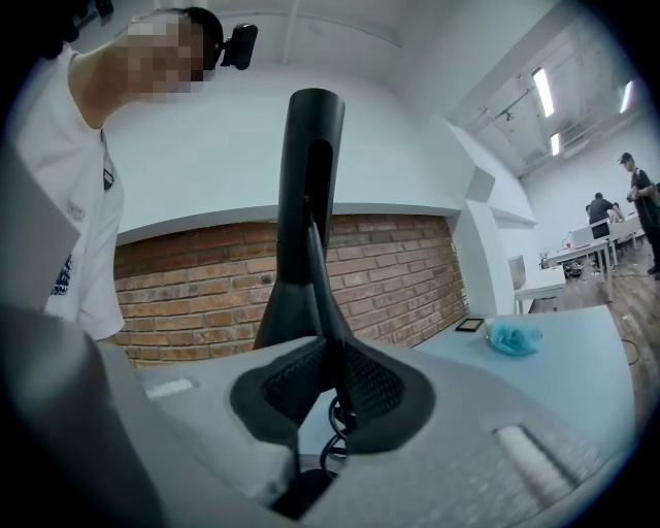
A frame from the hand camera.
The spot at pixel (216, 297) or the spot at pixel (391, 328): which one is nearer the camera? the spot at pixel (216, 297)
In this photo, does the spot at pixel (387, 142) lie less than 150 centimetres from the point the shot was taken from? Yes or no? yes
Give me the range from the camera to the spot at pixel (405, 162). 72.8 centimetres
